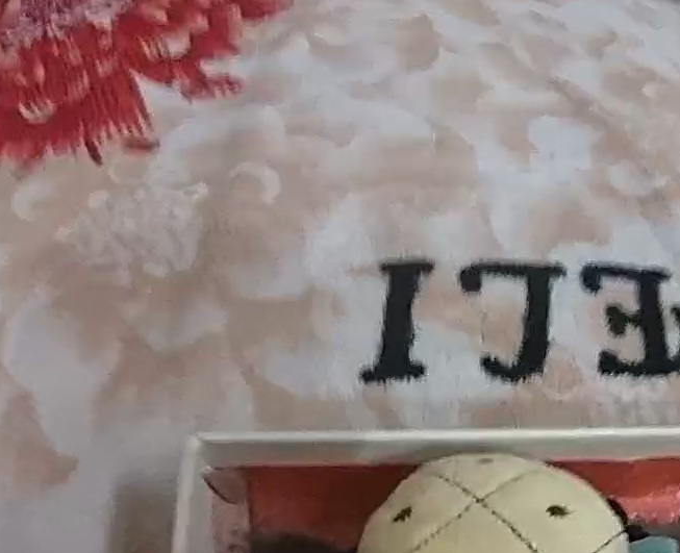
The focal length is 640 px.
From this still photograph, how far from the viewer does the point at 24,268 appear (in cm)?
21.0

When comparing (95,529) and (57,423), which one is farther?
(57,423)

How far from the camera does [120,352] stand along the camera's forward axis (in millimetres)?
187

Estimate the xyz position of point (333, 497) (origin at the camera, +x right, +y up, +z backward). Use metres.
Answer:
(-0.002, -0.052, -0.146)

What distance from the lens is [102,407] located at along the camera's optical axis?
0.174 m

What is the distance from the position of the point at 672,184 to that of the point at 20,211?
0.888 ft

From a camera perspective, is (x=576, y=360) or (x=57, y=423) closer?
(x=57, y=423)

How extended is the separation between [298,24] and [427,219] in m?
0.171

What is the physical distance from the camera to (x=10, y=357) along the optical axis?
18.4cm

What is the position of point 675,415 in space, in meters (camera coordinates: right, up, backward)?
(0.106, -0.041, -0.181)

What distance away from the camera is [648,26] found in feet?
1.260

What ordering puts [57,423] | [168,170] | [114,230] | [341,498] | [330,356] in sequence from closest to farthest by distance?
[341,498], [57,423], [330,356], [114,230], [168,170]

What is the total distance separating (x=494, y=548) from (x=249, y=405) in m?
0.094

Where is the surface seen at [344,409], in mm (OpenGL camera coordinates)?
(1, -37, -180)

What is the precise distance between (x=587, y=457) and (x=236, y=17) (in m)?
0.308

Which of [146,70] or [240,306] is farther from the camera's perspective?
[146,70]

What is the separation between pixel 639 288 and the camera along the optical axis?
0.703ft

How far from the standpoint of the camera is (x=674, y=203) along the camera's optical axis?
0.248m

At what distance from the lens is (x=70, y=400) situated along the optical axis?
17.5cm

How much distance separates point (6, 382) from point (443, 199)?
164mm

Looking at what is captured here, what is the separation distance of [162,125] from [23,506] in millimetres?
172

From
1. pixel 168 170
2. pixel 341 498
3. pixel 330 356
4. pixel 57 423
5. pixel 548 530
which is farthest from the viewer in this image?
pixel 168 170

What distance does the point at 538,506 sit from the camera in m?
0.106
